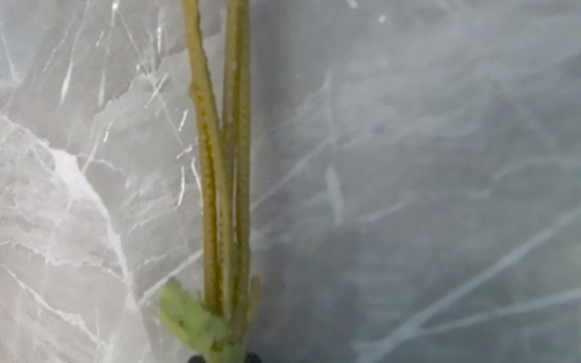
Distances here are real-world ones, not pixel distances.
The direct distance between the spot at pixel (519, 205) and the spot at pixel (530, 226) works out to 0.4 centimetres.
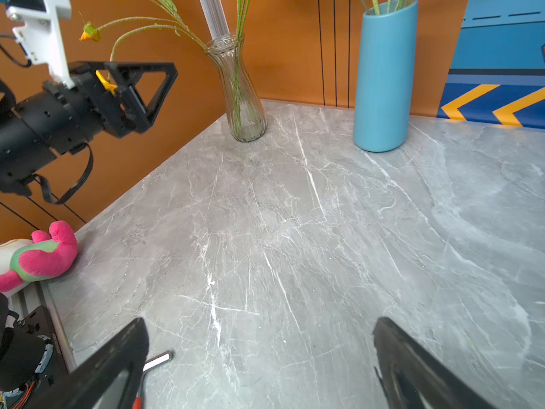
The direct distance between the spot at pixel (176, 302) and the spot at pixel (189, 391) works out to 11.4 centimetres.
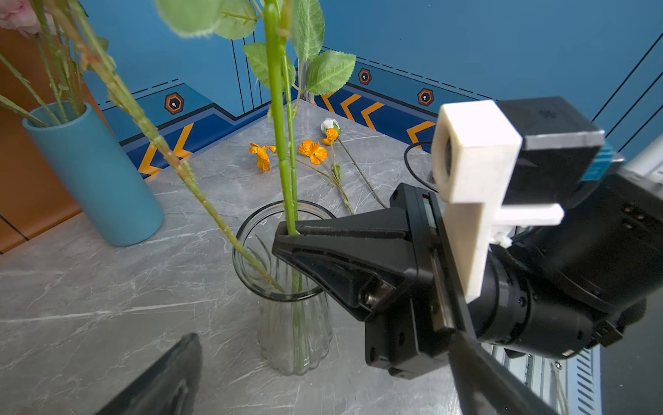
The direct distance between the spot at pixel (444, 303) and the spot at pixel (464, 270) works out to 1.8 centimetres.
